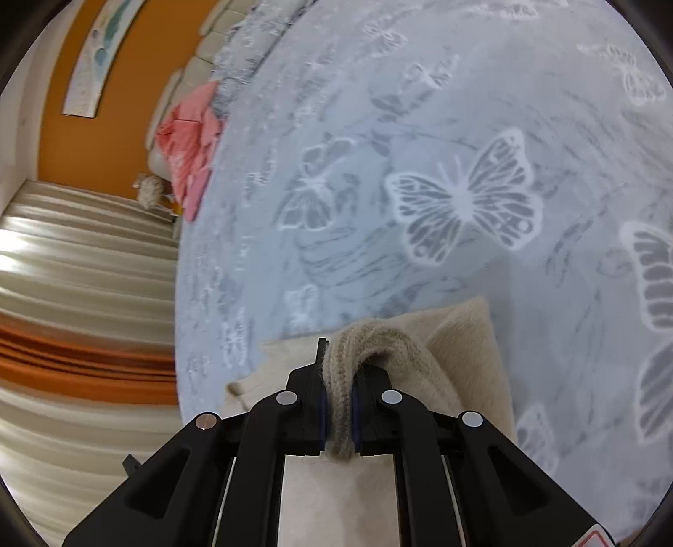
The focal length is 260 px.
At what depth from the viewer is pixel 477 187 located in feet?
0.467

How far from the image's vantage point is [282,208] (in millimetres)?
335

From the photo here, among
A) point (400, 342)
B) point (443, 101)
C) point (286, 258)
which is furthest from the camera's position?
point (286, 258)

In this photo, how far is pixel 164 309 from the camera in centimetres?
155.9

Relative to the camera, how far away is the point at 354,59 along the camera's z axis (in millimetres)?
279

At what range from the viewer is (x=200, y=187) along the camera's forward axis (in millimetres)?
942

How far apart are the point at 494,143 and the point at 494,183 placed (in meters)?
0.032

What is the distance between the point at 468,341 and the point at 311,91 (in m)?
0.442

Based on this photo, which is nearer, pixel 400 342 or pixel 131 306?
pixel 400 342

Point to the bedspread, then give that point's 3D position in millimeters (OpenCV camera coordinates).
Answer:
(421, 147), at (66, -107, 179)

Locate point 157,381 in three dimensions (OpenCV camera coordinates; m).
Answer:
(-1.080, 0.585, 1.208)

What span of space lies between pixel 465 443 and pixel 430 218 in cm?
14.6

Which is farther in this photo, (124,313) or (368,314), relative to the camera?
(124,313)

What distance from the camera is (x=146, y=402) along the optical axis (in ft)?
3.585

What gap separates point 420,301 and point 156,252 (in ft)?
7.331

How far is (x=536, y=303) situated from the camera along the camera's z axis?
0.108m

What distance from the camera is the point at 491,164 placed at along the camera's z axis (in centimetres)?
13.5

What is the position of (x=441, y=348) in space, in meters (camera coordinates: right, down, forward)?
(0.048, 0.030, 0.112)
